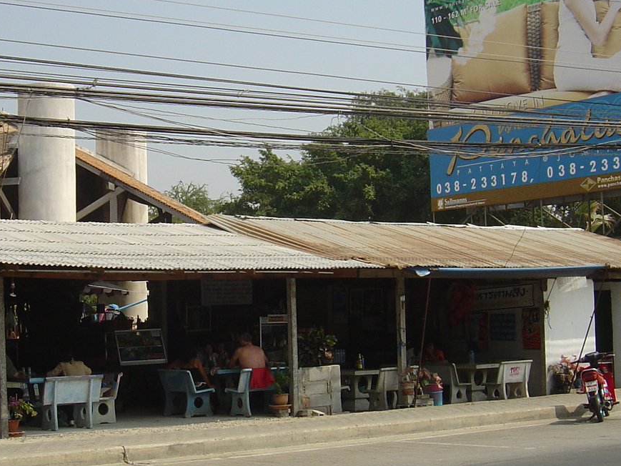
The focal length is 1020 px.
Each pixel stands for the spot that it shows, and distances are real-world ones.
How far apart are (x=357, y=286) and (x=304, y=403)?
5.53m

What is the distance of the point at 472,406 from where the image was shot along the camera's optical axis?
20.1 metres

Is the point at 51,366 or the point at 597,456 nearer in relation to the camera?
the point at 597,456

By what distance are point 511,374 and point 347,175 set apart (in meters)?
32.1

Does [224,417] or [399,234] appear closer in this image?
[224,417]

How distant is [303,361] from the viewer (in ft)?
63.6

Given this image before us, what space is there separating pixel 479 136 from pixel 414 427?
2142cm

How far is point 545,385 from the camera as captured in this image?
2257cm

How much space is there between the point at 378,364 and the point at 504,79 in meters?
16.7

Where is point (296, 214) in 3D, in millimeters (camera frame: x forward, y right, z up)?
(54860, -779, 974)

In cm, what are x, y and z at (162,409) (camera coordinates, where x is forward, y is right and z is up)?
(2006, -291, -346)

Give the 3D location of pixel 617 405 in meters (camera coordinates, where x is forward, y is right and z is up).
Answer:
(21.03, 6.04, -3.41)

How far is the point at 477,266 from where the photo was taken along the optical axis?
19675 mm

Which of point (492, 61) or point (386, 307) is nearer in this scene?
point (386, 307)

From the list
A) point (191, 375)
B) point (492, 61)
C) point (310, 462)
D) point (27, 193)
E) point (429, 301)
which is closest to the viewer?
point (310, 462)

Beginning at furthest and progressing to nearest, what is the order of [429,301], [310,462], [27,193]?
1. [27,193]
2. [429,301]
3. [310,462]

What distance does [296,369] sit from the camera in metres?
18.4

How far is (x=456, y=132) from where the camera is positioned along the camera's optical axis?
38.4 m

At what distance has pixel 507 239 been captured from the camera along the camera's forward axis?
25236mm

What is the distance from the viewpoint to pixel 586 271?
21.5 metres

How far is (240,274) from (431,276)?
180 inches

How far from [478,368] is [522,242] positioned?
5016mm

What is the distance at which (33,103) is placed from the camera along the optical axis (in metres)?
26.8
